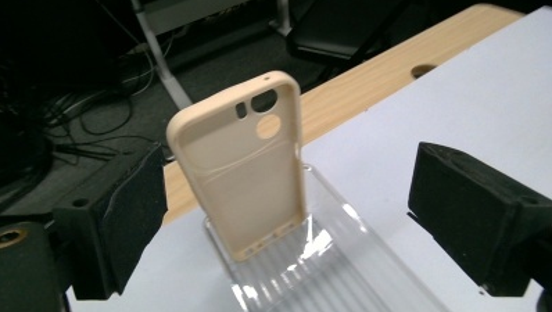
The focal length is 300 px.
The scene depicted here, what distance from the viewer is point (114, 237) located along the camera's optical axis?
68 millimetres

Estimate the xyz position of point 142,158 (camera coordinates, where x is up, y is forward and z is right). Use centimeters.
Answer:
(-0.1, 8.5, -3.9)

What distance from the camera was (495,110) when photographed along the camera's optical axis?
36.8 cm

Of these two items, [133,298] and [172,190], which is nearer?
[133,298]

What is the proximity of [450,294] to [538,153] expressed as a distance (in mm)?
196

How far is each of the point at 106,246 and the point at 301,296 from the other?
0.715ft

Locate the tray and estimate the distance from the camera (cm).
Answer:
[336,276], 25.9 cm

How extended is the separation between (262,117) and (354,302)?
0.170 metres

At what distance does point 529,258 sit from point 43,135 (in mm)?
1653

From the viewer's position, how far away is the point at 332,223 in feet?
0.959

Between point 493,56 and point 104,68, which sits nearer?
point 493,56

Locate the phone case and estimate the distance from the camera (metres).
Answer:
(243,179), 0.217 metres

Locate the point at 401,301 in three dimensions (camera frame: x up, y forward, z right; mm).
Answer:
(-118, 244, 101)

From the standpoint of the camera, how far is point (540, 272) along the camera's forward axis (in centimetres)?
6.5

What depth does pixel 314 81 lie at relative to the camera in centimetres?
146.1

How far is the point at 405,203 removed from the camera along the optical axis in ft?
0.983

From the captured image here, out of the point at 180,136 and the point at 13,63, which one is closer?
the point at 180,136

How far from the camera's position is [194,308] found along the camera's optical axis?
25.2cm

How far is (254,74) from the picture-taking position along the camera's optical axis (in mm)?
1534
